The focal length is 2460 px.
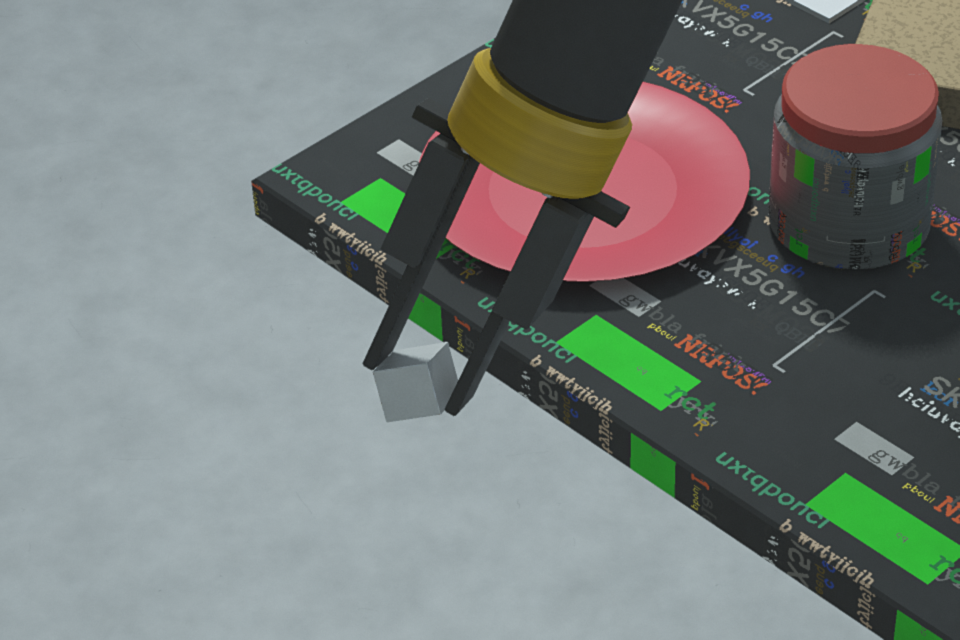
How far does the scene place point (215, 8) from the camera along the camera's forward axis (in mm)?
2948

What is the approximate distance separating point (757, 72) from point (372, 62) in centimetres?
140.6

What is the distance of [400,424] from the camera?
2.397 metres

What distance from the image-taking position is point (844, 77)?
131.8 cm

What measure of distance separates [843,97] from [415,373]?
0.431m

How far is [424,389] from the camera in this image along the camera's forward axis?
961mm

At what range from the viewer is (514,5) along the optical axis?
0.900 m

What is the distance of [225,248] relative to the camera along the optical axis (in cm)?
260.8

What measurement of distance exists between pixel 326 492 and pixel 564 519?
22.8 centimetres

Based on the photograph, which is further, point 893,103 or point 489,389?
point 489,389

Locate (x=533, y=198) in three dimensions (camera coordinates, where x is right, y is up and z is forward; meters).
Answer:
(0.030, 0.069, 1.396)

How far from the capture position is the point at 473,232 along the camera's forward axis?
1362 mm

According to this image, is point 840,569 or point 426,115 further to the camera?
point 840,569

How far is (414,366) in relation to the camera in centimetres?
95.9

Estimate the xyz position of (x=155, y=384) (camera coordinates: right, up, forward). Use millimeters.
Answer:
(-323, -64, 2452)

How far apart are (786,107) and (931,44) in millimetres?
184
